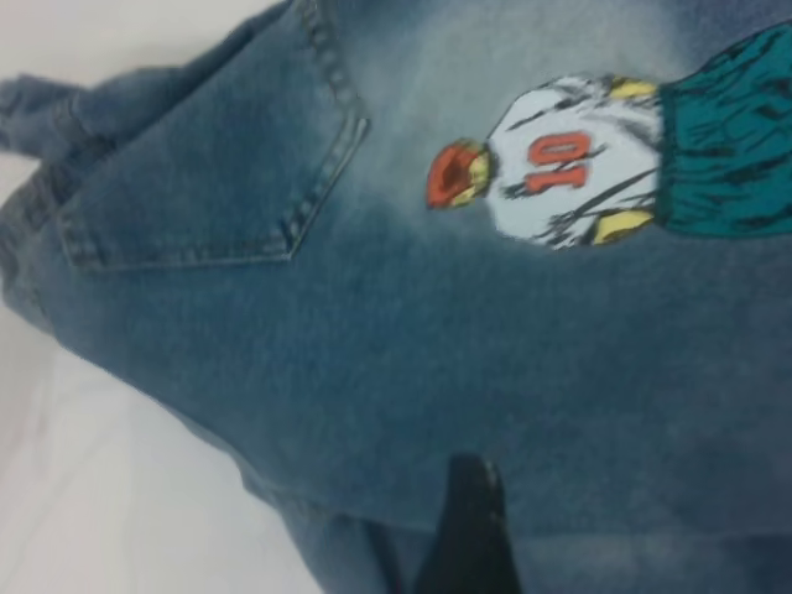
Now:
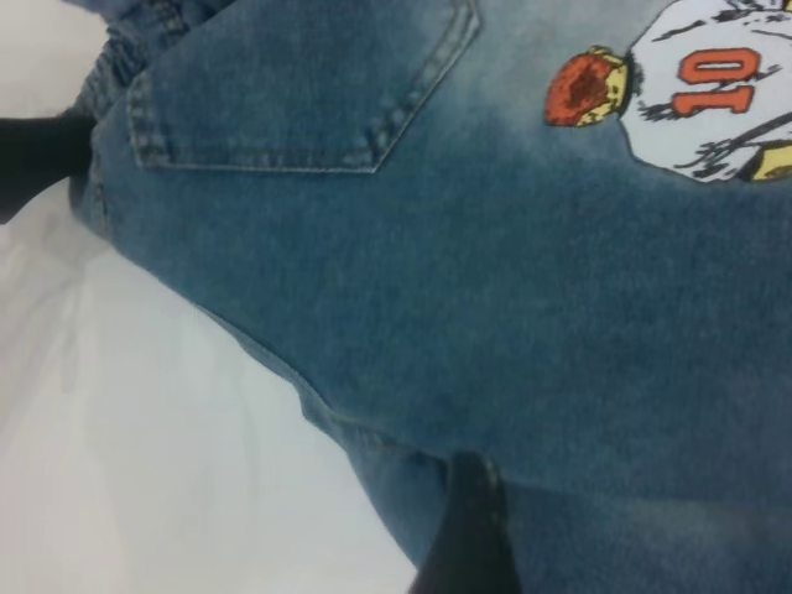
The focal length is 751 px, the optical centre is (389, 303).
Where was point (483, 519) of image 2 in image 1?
on the gripper
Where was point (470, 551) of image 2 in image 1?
on the gripper
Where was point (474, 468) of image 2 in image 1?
on the gripper
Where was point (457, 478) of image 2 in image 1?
on the gripper
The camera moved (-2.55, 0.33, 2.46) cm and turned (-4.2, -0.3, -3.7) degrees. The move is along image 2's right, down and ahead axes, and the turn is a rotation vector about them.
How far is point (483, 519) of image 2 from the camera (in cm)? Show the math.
Match in image 1: it moves with the camera, so can't triangulate
Depth by eye ≈ 10.1 cm
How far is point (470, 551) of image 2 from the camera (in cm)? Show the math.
Match in image 1: it moves with the camera, so can't triangulate
Depth by eye ≈ 9.3 cm
